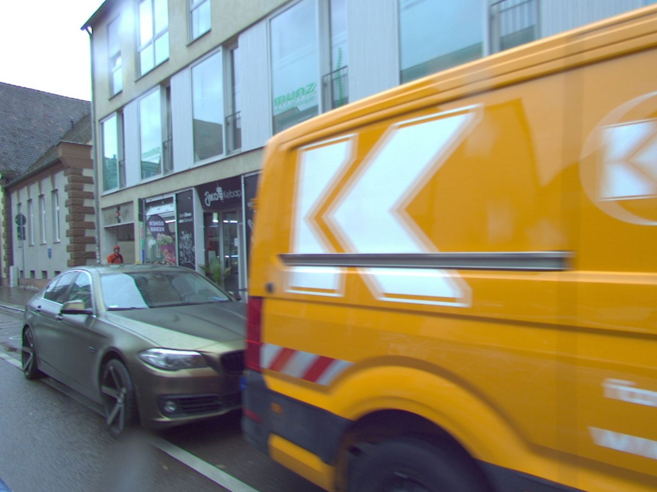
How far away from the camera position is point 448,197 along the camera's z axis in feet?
5.56

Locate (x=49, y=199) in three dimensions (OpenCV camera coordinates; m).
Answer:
(-12.71, -2.05, 20.36)

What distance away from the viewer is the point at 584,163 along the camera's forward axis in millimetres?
1508

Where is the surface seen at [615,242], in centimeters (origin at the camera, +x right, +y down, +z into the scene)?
(91, -1, 140)

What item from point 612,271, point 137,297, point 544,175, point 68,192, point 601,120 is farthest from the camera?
point 68,192

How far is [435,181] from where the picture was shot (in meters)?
1.90

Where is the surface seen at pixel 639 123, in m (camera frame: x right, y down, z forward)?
(1.00, -0.38, 1.42)

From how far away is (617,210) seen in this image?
1.41 meters

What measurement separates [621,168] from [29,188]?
87.2 ft

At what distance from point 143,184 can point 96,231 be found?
3952 mm

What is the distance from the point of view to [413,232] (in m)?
1.74

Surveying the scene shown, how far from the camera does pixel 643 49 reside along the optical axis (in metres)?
1.43

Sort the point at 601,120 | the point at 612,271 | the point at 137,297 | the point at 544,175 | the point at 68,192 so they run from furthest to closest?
1. the point at 68,192
2. the point at 137,297
3. the point at 544,175
4. the point at 601,120
5. the point at 612,271

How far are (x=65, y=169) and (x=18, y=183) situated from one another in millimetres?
6082

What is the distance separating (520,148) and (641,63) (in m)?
0.42

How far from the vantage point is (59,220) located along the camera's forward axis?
19.4 meters

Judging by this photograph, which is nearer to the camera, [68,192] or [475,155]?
[475,155]

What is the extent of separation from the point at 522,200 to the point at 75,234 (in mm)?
20135

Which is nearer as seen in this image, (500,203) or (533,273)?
(533,273)

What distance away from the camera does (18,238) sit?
24243 mm

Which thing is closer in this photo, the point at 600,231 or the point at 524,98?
the point at 600,231

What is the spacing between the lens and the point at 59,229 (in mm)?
19995

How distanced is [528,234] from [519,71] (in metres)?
0.59
